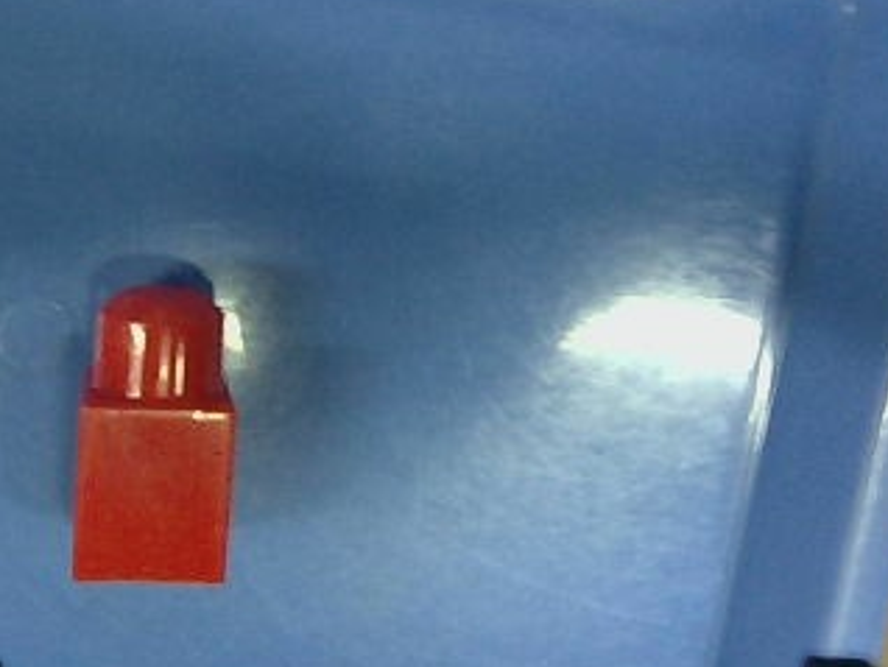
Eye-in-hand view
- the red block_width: 3.0 cm
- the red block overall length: 6.0 cm
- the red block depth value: 25.3 cm
